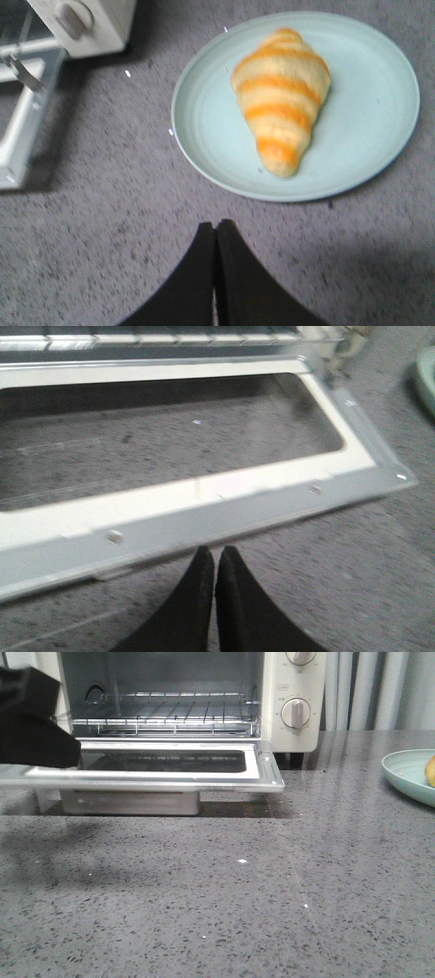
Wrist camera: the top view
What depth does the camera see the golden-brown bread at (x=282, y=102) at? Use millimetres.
261

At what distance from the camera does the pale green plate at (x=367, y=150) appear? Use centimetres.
26.4

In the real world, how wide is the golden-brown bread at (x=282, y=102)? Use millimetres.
78

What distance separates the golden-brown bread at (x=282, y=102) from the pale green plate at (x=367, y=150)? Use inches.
3.0

